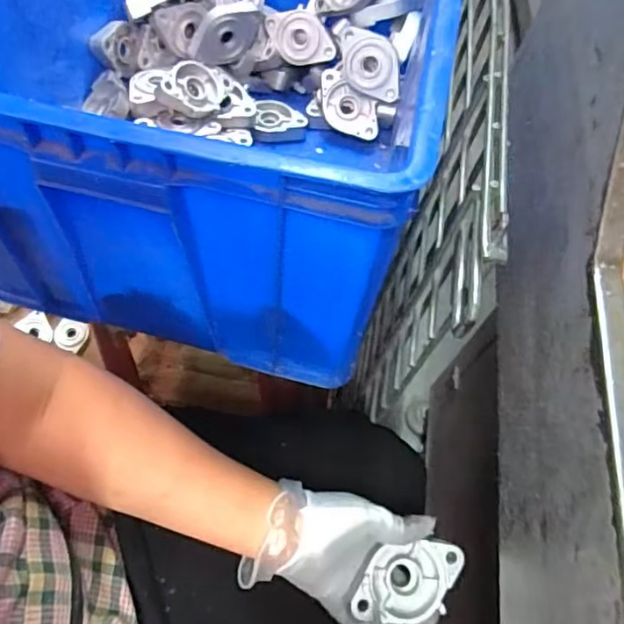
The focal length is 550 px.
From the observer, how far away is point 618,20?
1.209 feet

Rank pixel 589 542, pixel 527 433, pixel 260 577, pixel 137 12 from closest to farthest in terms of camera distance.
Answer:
pixel 589 542 → pixel 527 433 → pixel 260 577 → pixel 137 12

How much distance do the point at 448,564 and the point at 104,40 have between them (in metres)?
0.663

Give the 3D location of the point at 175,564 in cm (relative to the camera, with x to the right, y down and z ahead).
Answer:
(-11.1, 20.1, 44.6)

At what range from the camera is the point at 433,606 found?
48.2cm

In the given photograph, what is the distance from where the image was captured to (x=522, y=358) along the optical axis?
422mm

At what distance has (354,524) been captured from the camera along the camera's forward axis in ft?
1.489

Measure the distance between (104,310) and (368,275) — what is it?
29.1 cm

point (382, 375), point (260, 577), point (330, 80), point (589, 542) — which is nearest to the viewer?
point (589, 542)

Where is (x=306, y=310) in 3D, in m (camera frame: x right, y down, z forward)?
(-0.006, -0.003, 0.451)

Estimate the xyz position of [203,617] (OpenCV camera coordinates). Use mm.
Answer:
(-88, 238, 441)

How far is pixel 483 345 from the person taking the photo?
866mm

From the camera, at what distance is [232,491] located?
0.417 meters

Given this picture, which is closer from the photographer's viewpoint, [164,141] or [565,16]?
[164,141]

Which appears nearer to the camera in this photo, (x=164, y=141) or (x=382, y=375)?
(x=164, y=141)

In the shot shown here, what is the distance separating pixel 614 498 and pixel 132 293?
403mm

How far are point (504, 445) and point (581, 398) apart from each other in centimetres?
11.8

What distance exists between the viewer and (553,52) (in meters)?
0.475

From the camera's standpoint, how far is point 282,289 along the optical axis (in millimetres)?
433

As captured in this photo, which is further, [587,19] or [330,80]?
[330,80]

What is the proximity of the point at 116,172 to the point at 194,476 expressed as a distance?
0.223m

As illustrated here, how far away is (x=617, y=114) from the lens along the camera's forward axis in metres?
0.349

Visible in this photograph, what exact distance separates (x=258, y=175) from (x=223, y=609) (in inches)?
13.49
